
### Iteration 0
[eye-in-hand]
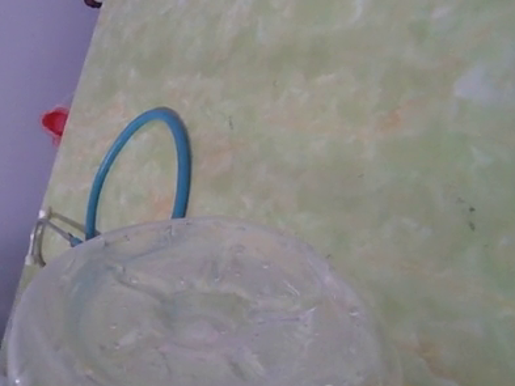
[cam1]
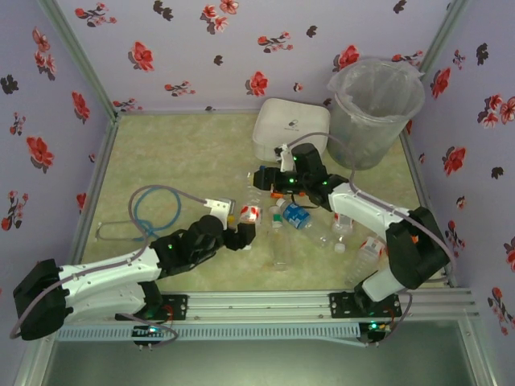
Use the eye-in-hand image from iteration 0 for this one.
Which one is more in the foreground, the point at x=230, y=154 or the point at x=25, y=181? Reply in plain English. The point at x=230, y=154 is nearer.

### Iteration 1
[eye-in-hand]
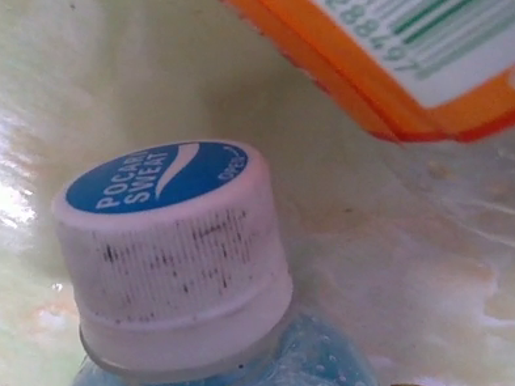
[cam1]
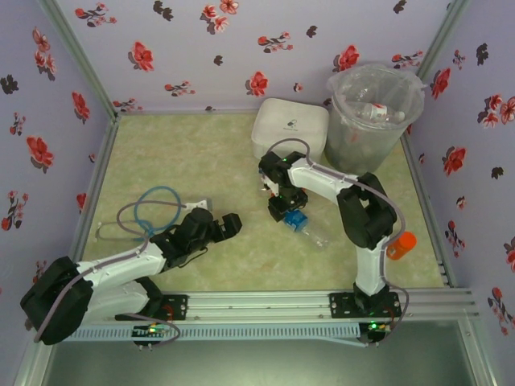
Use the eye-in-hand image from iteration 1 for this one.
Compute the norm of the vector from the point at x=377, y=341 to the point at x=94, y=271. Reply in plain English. About 3 inches.
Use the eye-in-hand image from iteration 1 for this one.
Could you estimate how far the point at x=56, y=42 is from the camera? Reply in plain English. Depth: 3 inches.
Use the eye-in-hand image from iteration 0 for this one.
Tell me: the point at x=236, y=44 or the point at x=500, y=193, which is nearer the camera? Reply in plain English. It looks like the point at x=500, y=193 is nearer.
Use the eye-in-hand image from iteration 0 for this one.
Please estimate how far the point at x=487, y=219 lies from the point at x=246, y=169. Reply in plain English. It comes to 6 inches.
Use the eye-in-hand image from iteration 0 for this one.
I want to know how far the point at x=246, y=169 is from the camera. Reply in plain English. Somewhere near 14 inches.
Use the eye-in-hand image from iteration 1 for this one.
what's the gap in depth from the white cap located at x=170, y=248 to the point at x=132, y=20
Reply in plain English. 1 inch behind.
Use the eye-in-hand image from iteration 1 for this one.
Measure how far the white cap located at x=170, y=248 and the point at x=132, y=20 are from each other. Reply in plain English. They're about 2 inches apart.
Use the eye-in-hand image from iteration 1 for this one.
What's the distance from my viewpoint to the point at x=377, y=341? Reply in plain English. The depth is 5 inches.
